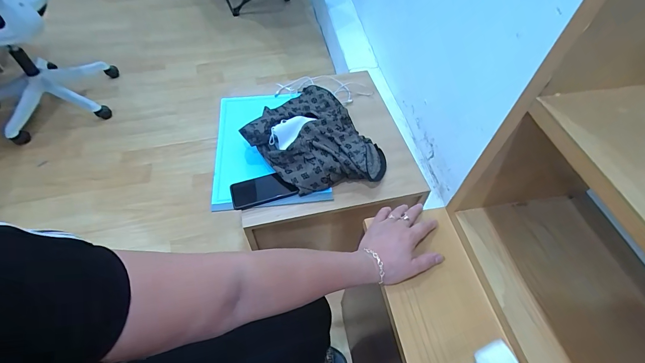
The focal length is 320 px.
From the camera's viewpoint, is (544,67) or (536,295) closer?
(544,67)

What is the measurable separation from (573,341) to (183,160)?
133.3 centimetres

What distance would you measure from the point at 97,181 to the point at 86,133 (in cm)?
25.1

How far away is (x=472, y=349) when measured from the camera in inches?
16.45

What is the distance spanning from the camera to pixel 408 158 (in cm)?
90.9

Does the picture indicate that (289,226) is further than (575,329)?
Yes

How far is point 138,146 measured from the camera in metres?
1.353

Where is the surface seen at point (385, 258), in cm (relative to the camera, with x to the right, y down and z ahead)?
(9.1, 11.1, 46.2)

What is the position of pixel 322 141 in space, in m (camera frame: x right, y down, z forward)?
(0.001, -0.098, 0.795)

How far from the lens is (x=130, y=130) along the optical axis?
1.480 meters

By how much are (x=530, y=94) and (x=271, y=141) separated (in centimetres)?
59.7

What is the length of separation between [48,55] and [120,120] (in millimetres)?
468

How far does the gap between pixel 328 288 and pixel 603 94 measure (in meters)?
0.378

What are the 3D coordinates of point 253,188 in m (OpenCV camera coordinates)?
(-0.173, 0.017, 0.811)

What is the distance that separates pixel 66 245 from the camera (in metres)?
0.218

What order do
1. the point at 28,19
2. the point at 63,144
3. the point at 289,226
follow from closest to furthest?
1. the point at 289,226
2. the point at 28,19
3. the point at 63,144

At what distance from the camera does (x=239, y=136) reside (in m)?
0.843

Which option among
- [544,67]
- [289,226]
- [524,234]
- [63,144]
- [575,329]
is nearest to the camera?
[544,67]

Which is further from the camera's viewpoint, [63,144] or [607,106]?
[63,144]

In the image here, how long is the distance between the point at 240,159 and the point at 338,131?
26.4 centimetres

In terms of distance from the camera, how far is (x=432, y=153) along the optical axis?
113.7 centimetres

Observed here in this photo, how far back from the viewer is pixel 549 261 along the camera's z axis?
49.2 centimetres

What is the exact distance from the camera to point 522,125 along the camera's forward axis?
0.372 metres
